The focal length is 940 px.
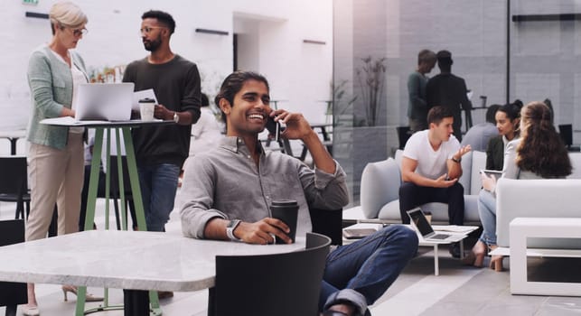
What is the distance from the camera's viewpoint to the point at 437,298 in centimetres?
553

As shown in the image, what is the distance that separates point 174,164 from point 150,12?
2.82 feet

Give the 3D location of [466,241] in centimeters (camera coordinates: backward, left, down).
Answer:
(-773, -144, 69)

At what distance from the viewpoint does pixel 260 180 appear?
10.6ft

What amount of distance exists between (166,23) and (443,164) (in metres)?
2.77

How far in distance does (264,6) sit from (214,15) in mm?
1869

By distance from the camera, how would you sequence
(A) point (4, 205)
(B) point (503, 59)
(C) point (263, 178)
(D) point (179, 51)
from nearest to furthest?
(C) point (263, 178), (B) point (503, 59), (A) point (4, 205), (D) point (179, 51)

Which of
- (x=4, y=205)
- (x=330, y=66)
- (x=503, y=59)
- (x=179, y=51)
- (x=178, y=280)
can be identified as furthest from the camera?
(x=330, y=66)

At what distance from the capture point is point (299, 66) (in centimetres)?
1992

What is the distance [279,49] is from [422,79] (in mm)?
10846

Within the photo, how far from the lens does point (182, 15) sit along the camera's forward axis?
16047 millimetres

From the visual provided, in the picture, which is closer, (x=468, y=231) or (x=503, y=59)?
(x=468, y=231)

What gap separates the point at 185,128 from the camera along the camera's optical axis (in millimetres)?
5324

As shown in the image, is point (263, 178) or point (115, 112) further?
point (115, 112)

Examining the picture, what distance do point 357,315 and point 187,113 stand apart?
2.47 metres

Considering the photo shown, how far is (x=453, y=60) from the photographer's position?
8.73 m

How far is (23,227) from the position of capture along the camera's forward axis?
3.06 metres

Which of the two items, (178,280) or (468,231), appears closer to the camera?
(178,280)

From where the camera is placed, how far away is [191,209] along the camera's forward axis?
3.00 m

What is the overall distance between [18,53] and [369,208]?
250 inches

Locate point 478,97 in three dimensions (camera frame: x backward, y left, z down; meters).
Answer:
(-8.66, -1.73, -0.56)

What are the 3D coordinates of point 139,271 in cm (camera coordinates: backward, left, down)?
(-235, 38, 28)

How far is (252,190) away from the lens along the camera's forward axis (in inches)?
126
